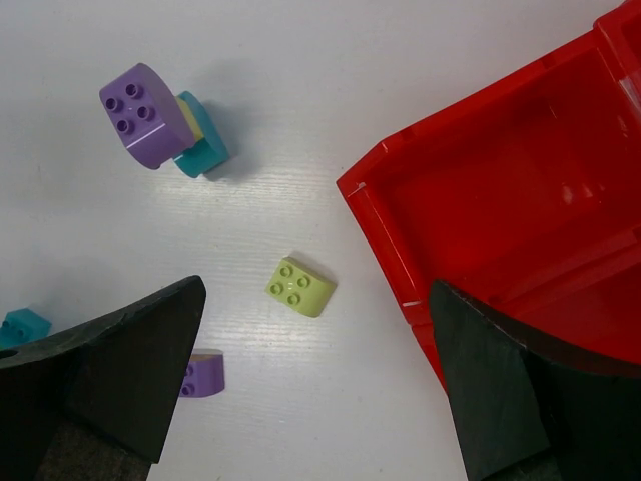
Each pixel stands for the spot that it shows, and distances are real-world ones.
1. Can you measure point x=197, y=284 to point x=540, y=188?
26.2 centimeters
2. Which of point x=577, y=100 and point x=12, y=115 is at the front, depth-wise?
Point x=577, y=100
3. I want to know how far point x=48, y=197 is from the camera.
35.7 centimeters
4. Guess how far point x=367, y=429 is from the lens.
32.3 centimeters
5. Point x=540, y=188 is how far from the camera?
29.6 centimeters
6. Report the depth difference of point x=146, y=111 with respect to point x=197, y=284.
9.4 centimeters
